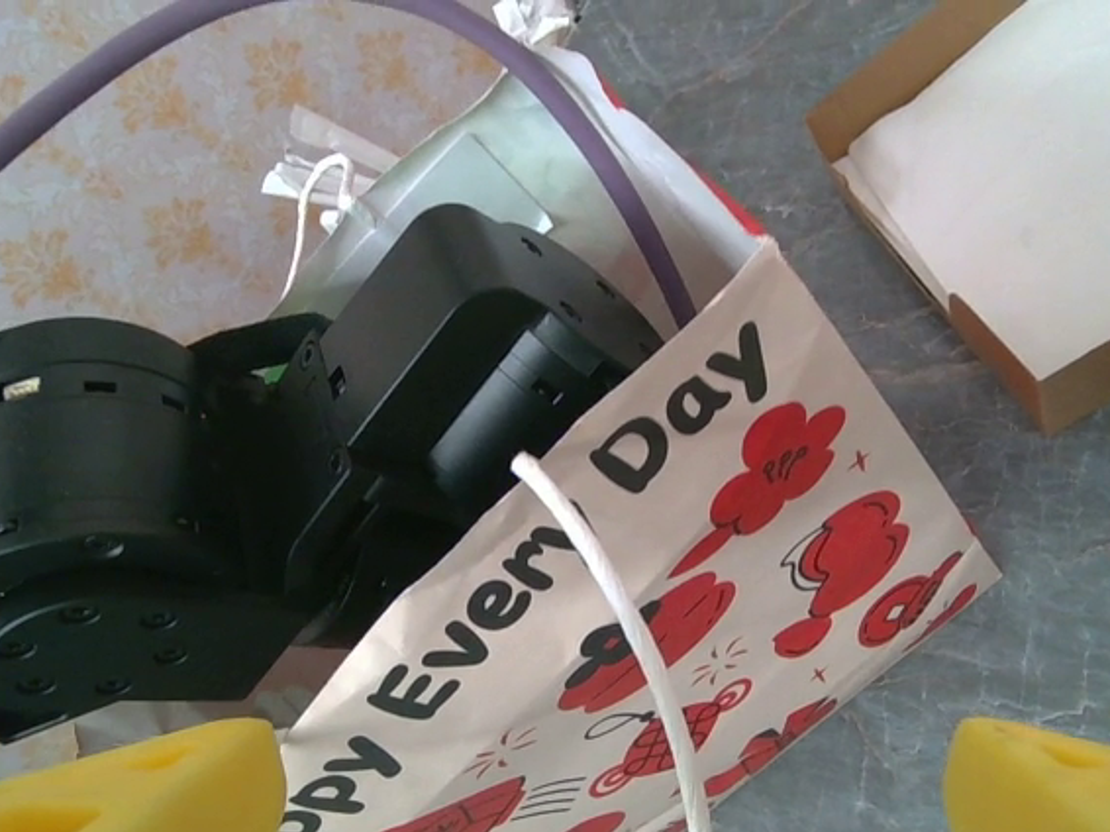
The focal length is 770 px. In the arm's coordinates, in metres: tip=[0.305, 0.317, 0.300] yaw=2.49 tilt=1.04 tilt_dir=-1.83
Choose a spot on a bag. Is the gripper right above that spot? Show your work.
Bag: at (783, 534)
Where the gripper would land: (990, 819)
Offset right in the picture ≈ -0.011 m
Offset up in the picture ≈ 0.066 m
Picture right, in the arm's axes = (cos(yaw), sin(yaw)) = (cos(2.49), sin(2.49)) = (-0.795, 0.606)
Picture up, in the arm's axes = (-sin(yaw), cos(yaw)) = (-0.606, -0.795)
Move = offset right * picture right + offset up * picture up = -0.011 * (-0.795, 0.606) + 0.066 * (-0.606, -0.795) = (-0.031, -0.059) m
New position = tip + move = (0.305, 0.317) + (-0.031, -0.059) = (0.274, 0.258) m
Distance to move = sqrt((-0.031)^2 + (-0.059)^2) = 0.067 m
Lined up (within 0.02 m)? 0.067 >= 0.02, so no
